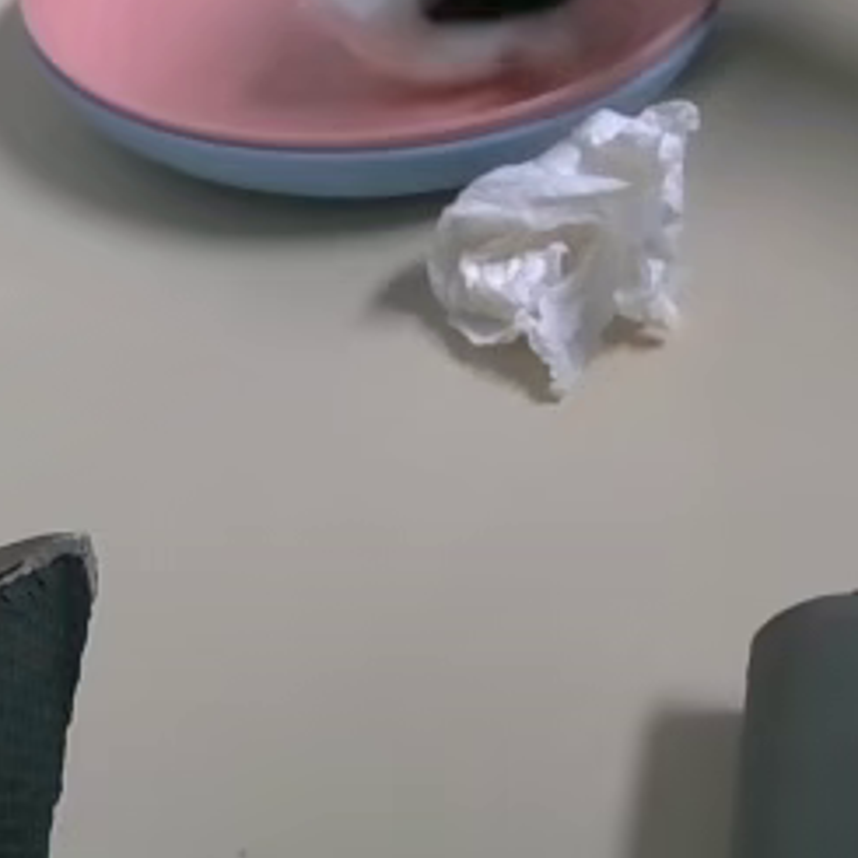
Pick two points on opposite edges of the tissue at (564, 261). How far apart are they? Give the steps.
Real span ≈ 5.4 cm
Endpoints: (456, 324), (681, 195)
Apparent span = √((681 - 456)² + (324 - 195)²) = 259 px
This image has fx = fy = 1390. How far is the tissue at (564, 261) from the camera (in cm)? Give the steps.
Distance = focal length · real span / apparent span = 1390 · 5.4 / 259 = 29.0 cm
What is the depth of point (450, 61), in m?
0.344
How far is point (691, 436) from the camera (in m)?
0.271
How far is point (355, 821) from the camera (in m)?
0.218
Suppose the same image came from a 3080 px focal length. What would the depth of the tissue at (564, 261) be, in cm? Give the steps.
Distance = focal length · real span / apparent span = 3080 · 5.4 / 259 = 64.2 cm
